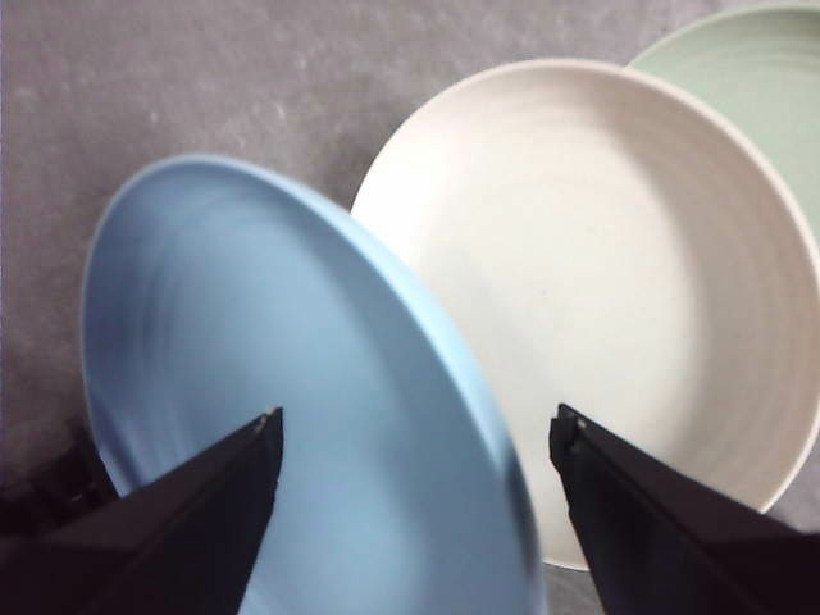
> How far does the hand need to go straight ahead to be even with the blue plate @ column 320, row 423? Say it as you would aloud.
two inches
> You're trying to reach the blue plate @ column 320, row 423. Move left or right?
left
